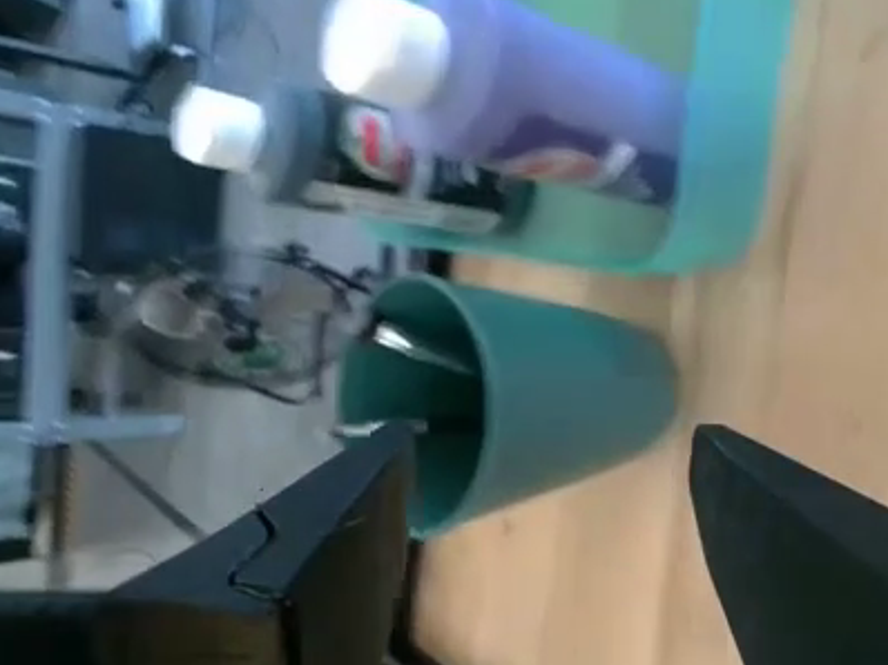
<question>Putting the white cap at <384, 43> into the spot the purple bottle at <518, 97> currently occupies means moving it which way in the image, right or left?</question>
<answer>Right</answer>
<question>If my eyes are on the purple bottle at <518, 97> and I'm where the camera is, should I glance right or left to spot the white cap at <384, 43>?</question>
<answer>Left</answer>
